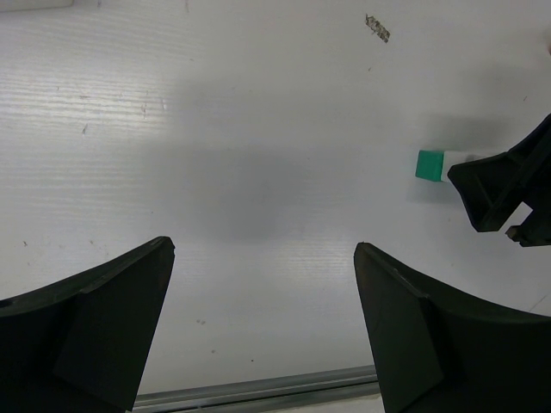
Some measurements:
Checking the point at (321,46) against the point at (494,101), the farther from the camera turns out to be the point at (494,101).
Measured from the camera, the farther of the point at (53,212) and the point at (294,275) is the point at (294,275).
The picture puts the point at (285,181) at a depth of 333 mm.
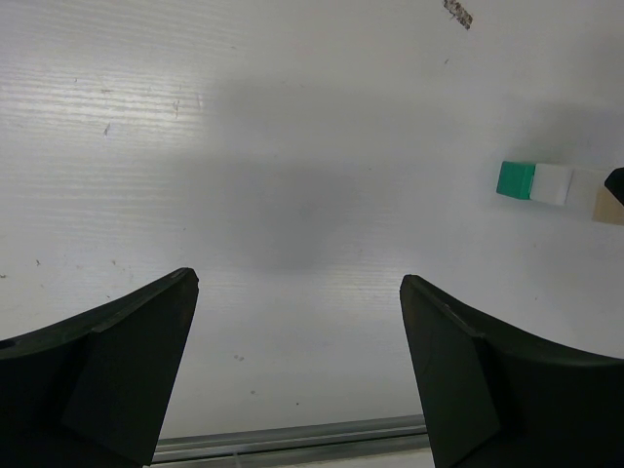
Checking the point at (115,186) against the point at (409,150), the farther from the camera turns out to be the point at (409,150).
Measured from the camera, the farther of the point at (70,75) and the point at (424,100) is the point at (424,100).
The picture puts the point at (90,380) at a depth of 79 mm.
